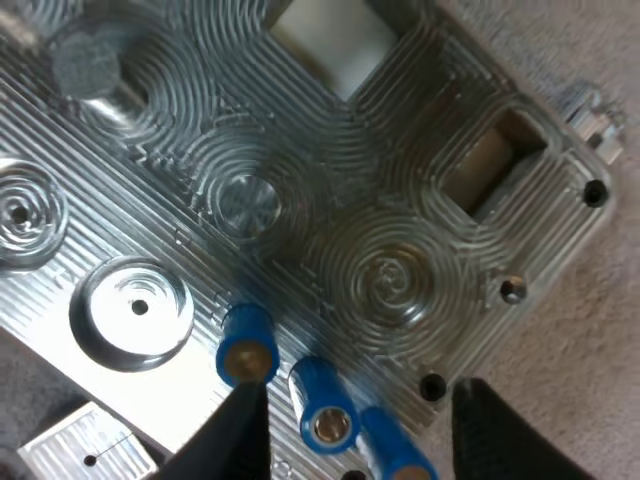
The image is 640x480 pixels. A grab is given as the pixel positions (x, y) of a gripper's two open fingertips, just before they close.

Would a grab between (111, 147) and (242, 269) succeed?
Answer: No

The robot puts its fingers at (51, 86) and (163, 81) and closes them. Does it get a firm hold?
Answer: Yes

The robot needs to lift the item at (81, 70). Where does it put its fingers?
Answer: [[43, 90], [172, 90]]

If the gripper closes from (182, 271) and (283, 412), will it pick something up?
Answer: No

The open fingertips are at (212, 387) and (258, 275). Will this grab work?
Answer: Yes

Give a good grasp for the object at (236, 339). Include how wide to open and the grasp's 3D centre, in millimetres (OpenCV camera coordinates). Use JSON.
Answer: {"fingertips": [[197, 328], [292, 331]], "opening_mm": 32, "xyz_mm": [-27, 27, 203]}

